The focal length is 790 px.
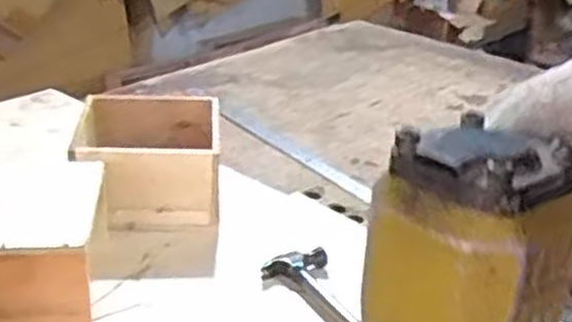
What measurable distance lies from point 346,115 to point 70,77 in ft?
3.157

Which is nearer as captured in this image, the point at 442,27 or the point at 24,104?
the point at 24,104

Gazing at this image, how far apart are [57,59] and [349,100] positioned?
895 mm

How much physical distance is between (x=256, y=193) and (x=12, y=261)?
14.53 inches

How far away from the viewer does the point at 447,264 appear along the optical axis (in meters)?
0.242

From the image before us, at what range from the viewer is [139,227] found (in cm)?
85.6

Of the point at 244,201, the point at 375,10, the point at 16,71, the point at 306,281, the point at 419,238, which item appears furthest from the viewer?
the point at 375,10

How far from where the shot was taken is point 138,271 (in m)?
0.792

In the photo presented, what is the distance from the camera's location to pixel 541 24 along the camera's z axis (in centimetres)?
278.8

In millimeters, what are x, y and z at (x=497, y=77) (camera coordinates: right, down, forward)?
(355, -140, 1362)

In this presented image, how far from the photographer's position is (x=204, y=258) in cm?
82.7

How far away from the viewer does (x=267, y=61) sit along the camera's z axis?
1.425m

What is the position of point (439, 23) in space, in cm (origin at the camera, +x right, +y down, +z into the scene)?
(51.0, -45.9, 268.9)

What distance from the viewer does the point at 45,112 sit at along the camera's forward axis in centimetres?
115.5

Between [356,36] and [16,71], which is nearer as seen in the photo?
[356,36]

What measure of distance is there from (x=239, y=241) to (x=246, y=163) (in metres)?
0.260

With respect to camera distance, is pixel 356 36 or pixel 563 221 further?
pixel 356 36

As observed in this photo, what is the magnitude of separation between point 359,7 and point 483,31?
0.469 meters

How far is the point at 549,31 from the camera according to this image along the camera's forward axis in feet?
9.077

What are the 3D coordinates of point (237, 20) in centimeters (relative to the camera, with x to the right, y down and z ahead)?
(-13.4, -38.5, 218.8)

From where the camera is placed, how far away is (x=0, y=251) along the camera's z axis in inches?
25.85

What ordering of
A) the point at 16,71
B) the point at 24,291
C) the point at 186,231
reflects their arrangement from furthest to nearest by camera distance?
the point at 16,71
the point at 186,231
the point at 24,291

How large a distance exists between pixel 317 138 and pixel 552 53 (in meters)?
1.883
